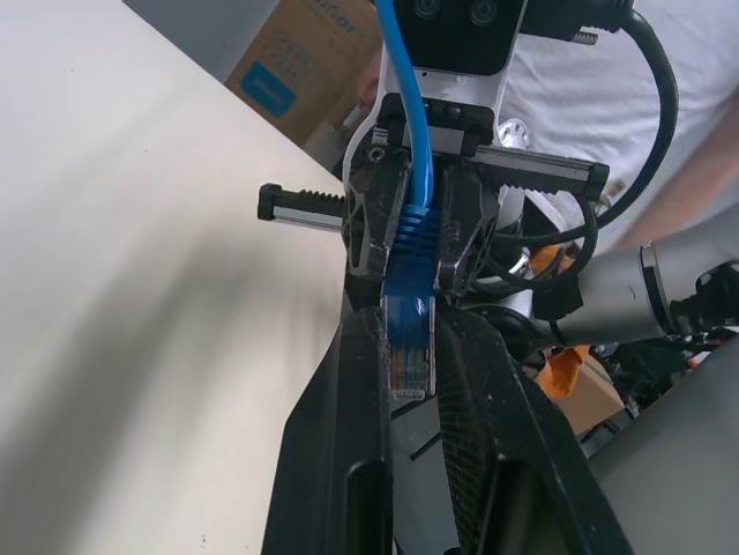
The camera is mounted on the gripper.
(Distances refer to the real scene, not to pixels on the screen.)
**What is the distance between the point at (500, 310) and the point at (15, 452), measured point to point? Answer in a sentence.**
They're about 27.9 cm apart.

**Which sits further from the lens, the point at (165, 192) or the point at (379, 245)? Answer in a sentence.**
That's the point at (165, 192).

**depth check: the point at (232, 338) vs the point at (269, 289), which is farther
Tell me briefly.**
Probably the point at (269, 289).

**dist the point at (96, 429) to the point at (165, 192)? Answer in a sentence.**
It comes to 21.7 cm.

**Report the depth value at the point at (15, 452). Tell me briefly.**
About 19.3 cm from the camera.

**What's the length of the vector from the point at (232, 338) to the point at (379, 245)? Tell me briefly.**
About 25.1 cm apart.

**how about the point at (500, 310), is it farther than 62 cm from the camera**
no

